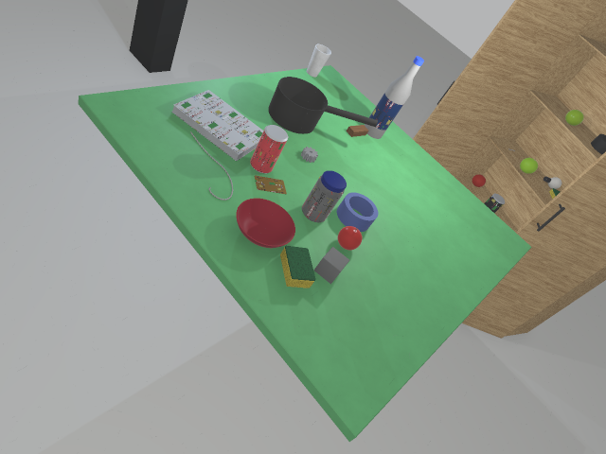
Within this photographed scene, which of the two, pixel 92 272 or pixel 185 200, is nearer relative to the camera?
pixel 185 200

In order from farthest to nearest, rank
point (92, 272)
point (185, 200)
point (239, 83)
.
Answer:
1. point (92, 272)
2. point (239, 83)
3. point (185, 200)

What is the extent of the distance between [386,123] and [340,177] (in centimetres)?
53.4

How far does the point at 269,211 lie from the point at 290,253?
14.4 cm

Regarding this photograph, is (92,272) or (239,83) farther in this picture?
(92,272)

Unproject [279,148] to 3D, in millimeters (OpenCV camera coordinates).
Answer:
(-61, -205, 1226)

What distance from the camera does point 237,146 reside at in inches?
50.16

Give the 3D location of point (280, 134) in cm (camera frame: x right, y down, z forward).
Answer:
(-5.8, -24.1, 121.9)

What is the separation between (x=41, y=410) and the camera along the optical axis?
133.2cm

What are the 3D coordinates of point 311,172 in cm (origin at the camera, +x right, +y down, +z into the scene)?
(2.3, -16.0, 137.7)

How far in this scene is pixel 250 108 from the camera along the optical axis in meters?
1.468

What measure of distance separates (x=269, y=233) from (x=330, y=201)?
17.6 cm

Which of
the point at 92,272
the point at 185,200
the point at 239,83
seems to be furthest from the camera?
the point at 92,272

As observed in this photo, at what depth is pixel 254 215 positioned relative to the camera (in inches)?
45.18

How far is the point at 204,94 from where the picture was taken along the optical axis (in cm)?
137.1

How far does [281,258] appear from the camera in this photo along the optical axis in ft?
3.595

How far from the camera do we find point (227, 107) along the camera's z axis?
1.376 m

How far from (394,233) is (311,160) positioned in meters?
0.324

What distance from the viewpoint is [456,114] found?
2.278 meters

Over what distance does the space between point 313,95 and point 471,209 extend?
0.663 meters

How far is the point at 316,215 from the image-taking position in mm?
1212

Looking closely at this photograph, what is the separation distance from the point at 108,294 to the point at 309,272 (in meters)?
0.930
